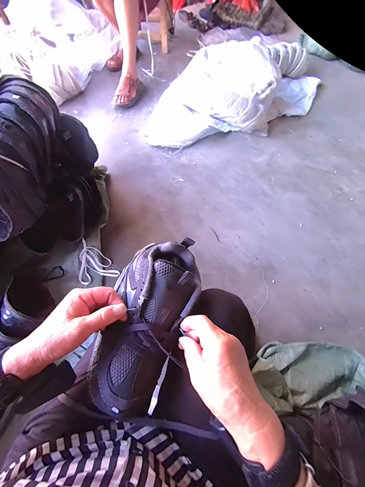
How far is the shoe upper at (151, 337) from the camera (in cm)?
30.3
